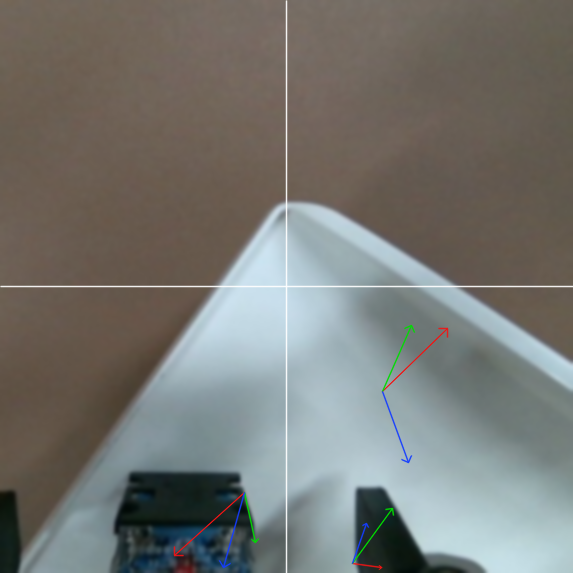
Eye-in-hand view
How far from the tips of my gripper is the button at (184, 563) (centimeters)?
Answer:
about 2.4 centimeters
